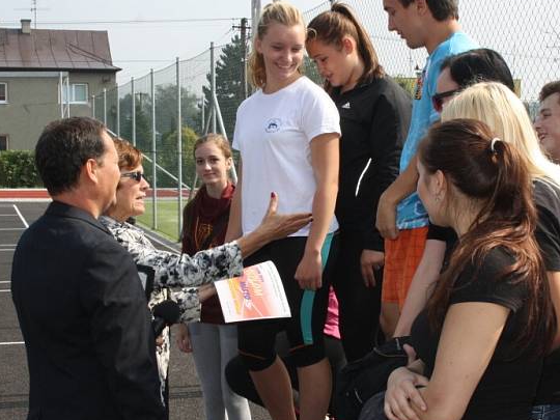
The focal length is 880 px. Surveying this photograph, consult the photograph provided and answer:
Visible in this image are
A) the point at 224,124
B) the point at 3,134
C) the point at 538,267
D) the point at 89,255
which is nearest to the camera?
the point at 538,267

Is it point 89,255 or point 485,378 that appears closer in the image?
point 485,378

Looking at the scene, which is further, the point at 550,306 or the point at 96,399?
the point at 96,399

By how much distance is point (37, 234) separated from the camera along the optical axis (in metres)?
2.74

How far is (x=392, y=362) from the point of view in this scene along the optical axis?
2.49m

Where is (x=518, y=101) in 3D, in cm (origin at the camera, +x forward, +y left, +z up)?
(259, -70, 32)

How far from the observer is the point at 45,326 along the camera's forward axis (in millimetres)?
2665

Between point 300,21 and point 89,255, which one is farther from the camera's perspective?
point 300,21

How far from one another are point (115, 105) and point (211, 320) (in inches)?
706

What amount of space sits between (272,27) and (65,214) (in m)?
1.50

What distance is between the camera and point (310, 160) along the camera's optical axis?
3819mm

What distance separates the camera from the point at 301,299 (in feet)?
12.5

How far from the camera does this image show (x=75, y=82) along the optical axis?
193 ft

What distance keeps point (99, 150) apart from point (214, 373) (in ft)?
6.63

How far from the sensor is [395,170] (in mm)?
4028

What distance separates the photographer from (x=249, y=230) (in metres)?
3.95

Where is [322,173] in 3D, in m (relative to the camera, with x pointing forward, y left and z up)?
(3.72, -0.18, 0.15)

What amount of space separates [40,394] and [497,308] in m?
1.43

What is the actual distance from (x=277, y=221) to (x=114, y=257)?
1.04m

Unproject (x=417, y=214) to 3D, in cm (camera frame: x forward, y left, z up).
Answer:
(351, -55, -2)

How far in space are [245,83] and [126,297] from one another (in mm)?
6695

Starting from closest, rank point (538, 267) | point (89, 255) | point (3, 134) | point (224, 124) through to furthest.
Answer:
point (538, 267), point (89, 255), point (224, 124), point (3, 134)

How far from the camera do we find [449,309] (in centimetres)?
216
